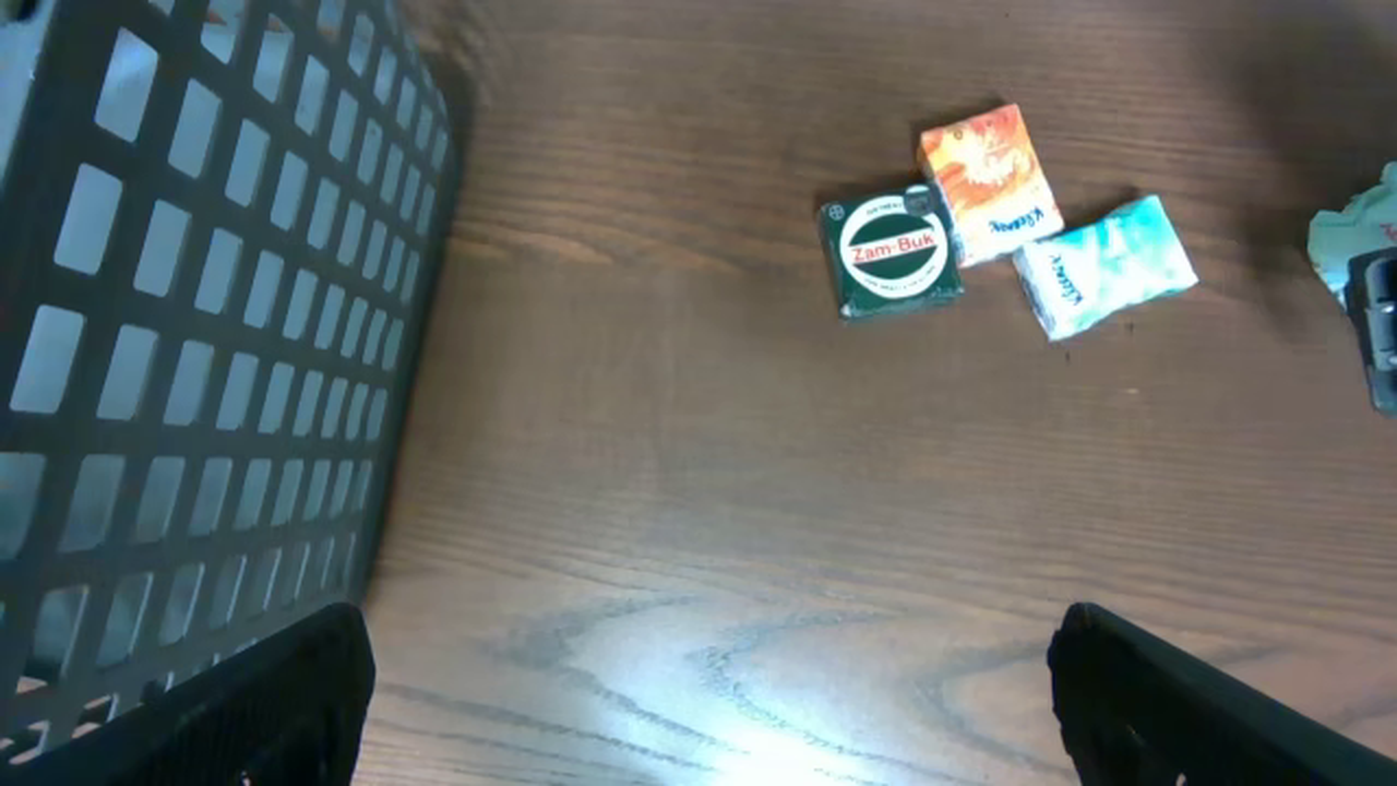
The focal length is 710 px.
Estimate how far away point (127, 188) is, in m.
0.177
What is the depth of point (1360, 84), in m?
0.390
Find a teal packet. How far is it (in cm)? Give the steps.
Position in the image: (1107, 265)
Edge pixels: (1029, 298), (1177, 238)
Size in pixels = √((1177 - 1029)² + (298 - 238)²) = 160 px
Physical size ≈ 7.7 cm
Distance from the camera = focal length · physical size / size in pixels = 710 · 7.7 / 160 = 34.2 cm
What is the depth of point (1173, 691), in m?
0.069
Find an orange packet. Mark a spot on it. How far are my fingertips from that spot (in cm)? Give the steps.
Where the fingertips would meet: pixel (697, 645), depth ≈ 9.5 cm
Orange packet: pixel (976, 153), depth ≈ 37.2 cm
Ahead = object depth - fingertip depth = 37.2 - 9.5 = 27.7 cm
Right of the fingertips ≈ 14.4 cm
Down from the fingertips ≈ -16.0 cm
Distance = √(ahead² + right² + down²) = √(27.7² + 14.4² + (-16.0)²) = 35.1 cm
